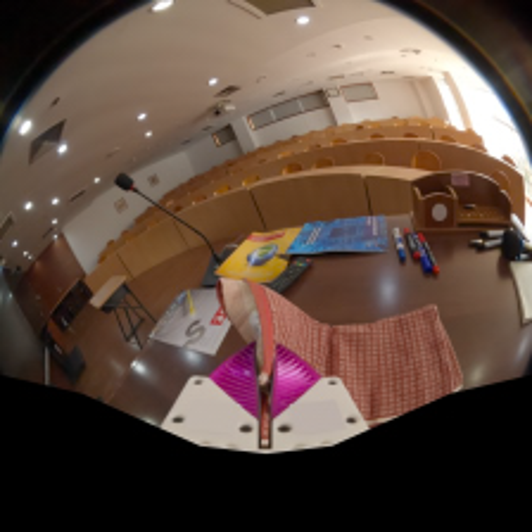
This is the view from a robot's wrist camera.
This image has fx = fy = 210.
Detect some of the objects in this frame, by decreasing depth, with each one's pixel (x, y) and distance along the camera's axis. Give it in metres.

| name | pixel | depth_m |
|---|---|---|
| yellow book | [257, 260] | 0.630 |
| blue book | [364, 233] | 0.529 |
| black remote control | [298, 267] | 0.509 |
| black gooseneck microphone | [124, 181] | 0.364 |

